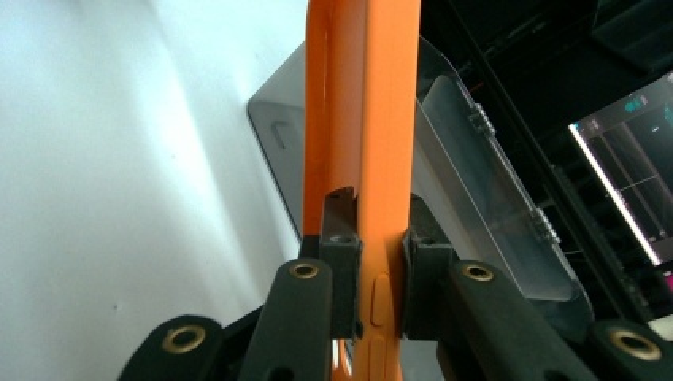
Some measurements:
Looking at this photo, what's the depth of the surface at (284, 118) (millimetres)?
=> 202 mm from the camera.
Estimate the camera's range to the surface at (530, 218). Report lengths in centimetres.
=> It's about 28.4 cm away.
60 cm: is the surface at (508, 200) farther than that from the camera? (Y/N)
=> N
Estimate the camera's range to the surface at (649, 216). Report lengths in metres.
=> 1.249 m, roughly.
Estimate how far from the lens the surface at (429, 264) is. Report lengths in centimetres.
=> 7.1 cm from the camera.
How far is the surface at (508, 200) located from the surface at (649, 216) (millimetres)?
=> Close to 1376 mm.
